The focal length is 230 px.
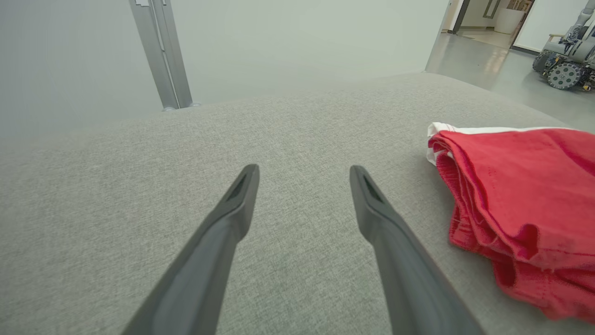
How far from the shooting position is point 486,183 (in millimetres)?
163

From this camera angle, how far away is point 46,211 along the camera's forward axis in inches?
6.35

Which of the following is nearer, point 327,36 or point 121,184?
point 121,184

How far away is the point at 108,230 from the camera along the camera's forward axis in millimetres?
152

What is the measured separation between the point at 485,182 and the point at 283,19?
0.602 meters

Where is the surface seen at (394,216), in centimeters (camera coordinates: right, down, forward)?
(3.3, 1.9, 7.6)

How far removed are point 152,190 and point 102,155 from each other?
0.286 feet

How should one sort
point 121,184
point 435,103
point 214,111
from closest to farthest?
point 121,184 < point 214,111 < point 435,103

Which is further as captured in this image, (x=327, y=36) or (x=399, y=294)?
(x=327, y=36)

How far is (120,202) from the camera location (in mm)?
172

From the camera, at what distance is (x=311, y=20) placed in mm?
624

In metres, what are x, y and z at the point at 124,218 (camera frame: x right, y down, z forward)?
(-0.125, 0.043, 0.160)

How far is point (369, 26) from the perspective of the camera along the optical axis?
0.717m

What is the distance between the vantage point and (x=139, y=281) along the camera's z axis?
0.421 ft

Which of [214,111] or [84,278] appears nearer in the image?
[84,278]

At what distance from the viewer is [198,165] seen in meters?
0.209

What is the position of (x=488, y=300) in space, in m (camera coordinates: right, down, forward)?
(0.120, 0.089, 0.136)

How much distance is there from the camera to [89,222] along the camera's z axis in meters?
0.156

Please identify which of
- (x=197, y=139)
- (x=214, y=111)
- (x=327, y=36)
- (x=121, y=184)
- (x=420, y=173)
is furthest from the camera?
(x=327, y=36)

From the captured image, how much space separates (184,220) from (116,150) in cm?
13.2

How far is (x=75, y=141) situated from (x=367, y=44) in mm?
795

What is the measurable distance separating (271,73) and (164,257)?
1.997ft

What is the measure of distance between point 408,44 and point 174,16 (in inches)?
30.79
